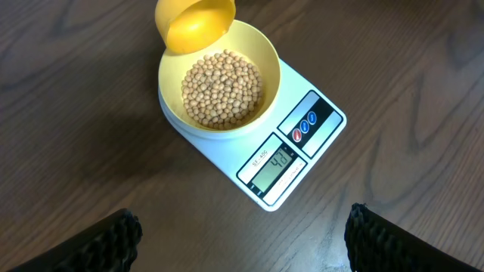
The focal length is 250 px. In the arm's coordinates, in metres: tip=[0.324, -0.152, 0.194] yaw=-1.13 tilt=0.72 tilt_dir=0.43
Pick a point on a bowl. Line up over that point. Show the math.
Bowl: at (269, 56)
Where the gripper would land: (240, 209)
Gap right in the picture ≈ 0.030 m
Gap up in the picture ≈ 0.159 m
Picture right, in the arm's axes = (cos(yaw), sin(yaw)) = (cos(-1.13), sin(-1.13)) = (0.427, -0.904)
Picture up, in the arm's axes = (-sin(yaw), cos(yaw)) = (0.904, 0.427)
Move = gap right * picture right + gap up * picture up = 0.030 * (0.427, -0.904) + 0.159 * (0.904, 0.427) = (0.157, 0.041) m
Target = tip + move = (0.324, -0.152) + (0.157, 0.041) = (0.481, -0.111) m
Length of the move = sqrt(0.157^2 + 0.041^2) = 0.162 m
Lined up to begin with (within 0.02 m)? 0.162 >= 0.02, so no
